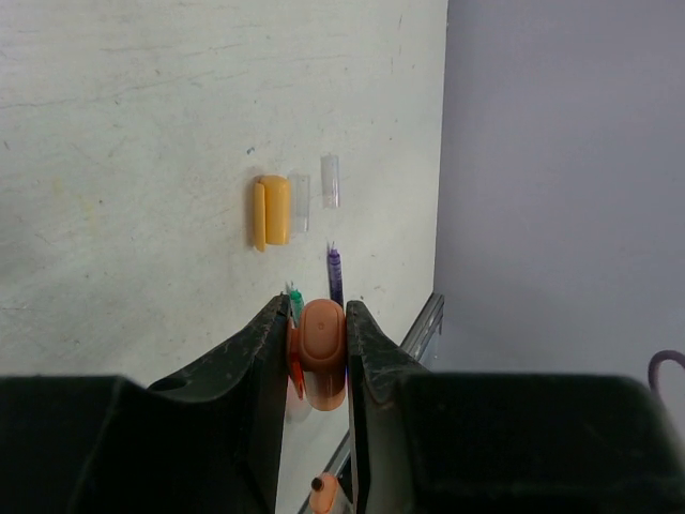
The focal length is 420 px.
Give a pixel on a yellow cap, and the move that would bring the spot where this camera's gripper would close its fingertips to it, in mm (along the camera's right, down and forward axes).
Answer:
[271,211], offset (-32, -46, 99)

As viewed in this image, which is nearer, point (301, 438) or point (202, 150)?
point (202, 150)

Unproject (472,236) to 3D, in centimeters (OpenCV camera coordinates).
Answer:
(22.6, -4.1, 68.6)

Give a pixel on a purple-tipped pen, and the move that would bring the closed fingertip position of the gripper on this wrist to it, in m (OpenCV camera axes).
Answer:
[335,273], offset (0.006, -0.006, 0.212)

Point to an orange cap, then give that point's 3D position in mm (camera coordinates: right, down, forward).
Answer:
(321, 343), at (-4, 25, 126)

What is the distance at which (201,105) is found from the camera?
0.679 ft

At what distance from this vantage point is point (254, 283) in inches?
10.71

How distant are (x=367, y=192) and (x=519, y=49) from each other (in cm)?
32.1

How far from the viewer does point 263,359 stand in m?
0.096

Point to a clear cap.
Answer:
(331, 180)

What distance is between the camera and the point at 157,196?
19.4 centimetres

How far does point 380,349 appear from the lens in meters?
0.096

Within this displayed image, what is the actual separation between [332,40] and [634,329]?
24.75 inches

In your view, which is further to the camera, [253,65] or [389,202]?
[389,202]

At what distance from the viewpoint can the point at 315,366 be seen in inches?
4.86

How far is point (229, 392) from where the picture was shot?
69mm

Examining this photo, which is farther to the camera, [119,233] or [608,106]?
[608,106]

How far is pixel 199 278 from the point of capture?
228 millimetres

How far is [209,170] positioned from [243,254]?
0.058 meters

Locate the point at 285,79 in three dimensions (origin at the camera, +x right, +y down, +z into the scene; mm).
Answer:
(-31, -113, 262)

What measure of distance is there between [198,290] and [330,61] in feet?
0.628
